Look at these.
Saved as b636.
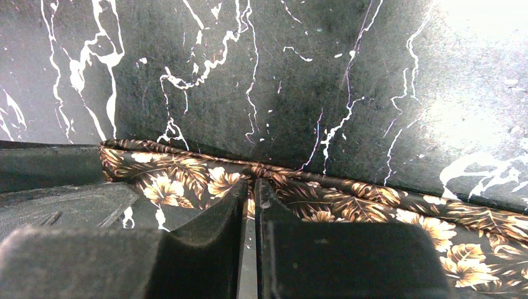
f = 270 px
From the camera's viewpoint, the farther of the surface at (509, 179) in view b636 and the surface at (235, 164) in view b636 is the surface at (235, 164) in view b636.
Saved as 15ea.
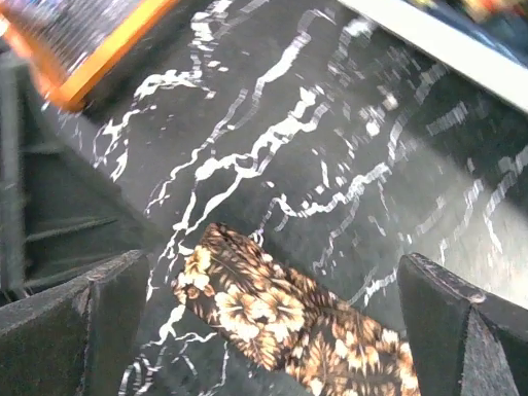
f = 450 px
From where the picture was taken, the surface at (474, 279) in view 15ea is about 25.2 cm away.
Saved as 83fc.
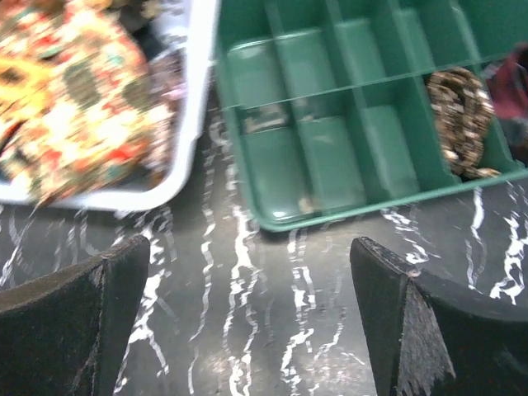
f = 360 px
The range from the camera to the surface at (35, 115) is 30.2 cm.
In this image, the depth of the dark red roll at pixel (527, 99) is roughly 31.8 cm.
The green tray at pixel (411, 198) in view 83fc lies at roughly 29.7 cm from the camera.
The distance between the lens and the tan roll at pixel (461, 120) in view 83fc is 33.9 cm.
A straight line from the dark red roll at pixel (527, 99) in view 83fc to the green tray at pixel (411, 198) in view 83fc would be 14.6 cm long.
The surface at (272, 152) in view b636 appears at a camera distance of 14.2 cm.
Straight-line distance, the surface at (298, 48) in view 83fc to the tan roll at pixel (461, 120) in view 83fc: 19.2 cm.
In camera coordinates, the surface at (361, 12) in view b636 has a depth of 9.9 cm.
